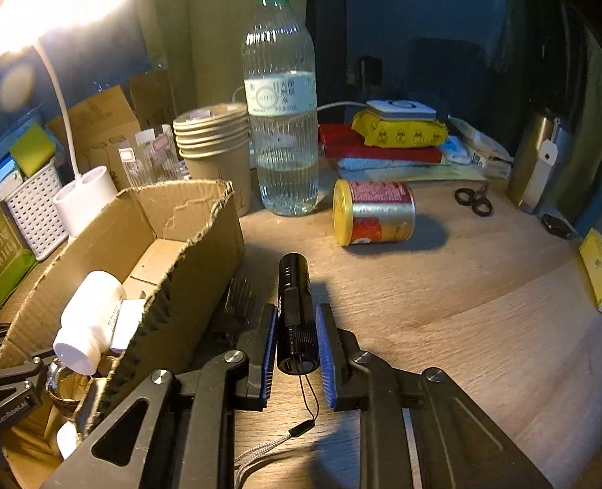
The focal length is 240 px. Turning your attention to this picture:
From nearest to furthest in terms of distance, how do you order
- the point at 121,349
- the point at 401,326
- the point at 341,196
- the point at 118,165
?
the point at 121,349 < the point at 401,326 < the point at 341,196 < the point at 118,165

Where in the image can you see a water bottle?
(282, 138)

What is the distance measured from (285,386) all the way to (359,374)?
7.9cm

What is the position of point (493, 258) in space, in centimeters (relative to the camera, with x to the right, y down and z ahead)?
(20.2, 1.4, 19.5)

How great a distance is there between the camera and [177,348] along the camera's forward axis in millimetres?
115

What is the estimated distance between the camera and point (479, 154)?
311mm

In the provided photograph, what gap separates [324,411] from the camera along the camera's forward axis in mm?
118

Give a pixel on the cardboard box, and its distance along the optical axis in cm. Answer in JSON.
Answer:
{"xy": [205, 257], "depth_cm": 13.9}

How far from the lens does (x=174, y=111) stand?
0.31m

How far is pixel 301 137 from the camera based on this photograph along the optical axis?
0.645 ft

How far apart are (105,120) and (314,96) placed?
252 mm

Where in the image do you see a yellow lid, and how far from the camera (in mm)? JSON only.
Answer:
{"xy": [342, 213], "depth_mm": 188}

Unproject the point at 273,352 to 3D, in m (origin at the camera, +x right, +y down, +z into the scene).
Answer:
(-0.011, 0.042, 0.087)

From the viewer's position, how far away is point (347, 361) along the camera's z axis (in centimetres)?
7.7

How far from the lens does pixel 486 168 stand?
1.016 ft

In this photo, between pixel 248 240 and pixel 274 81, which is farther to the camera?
pixel 248 240

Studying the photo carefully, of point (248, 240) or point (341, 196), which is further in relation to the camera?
point (248, 240)

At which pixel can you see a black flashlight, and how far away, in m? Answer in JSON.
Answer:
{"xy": [294, 288], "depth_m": 0.131}

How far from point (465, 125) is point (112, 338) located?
56.1 centimetres

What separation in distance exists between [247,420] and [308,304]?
0.268ft

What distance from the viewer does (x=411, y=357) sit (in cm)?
13.8
